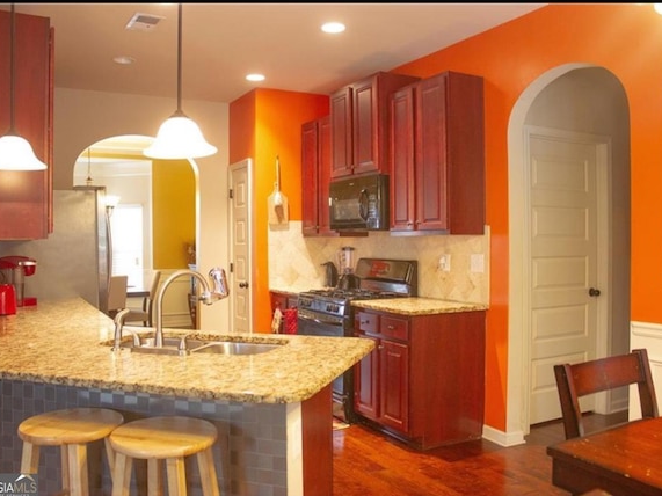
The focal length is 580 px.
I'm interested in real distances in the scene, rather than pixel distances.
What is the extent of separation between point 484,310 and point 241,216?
277 cm

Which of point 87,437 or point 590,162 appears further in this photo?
point 590,162

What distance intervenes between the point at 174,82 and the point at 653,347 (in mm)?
4321

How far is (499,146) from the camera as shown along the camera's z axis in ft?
12.6

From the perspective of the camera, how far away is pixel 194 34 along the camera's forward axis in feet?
13.1

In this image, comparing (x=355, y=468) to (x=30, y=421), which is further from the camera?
(x=355, y=468)

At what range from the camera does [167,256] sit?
374 inches

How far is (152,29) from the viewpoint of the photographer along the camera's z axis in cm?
394

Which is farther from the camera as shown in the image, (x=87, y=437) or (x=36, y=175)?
(x=36, y=175)

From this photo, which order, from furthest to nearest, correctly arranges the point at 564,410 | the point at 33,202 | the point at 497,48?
1. the point at 497,48
2. the point at 33,202
3. the point at 564,410

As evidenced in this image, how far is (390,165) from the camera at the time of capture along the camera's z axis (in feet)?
14.2

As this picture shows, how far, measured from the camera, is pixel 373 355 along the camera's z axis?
399 cm

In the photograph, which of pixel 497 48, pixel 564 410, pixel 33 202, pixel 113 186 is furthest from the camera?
pixel 113 186

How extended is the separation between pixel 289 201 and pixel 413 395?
2.53m

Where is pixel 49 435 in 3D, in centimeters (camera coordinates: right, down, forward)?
(-94, 62, 194)

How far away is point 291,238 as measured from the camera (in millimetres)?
5557

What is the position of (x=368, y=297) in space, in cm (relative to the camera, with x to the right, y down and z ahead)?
(28, 38, 441)

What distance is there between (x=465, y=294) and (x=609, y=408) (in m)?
1.48

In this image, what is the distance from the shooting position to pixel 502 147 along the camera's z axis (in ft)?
12.5

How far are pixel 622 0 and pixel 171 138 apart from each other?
207 cm

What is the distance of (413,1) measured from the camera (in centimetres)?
331

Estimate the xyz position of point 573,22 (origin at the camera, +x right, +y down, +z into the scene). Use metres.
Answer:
(1.40, -1.30, 3.32)

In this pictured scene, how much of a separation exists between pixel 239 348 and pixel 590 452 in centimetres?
166
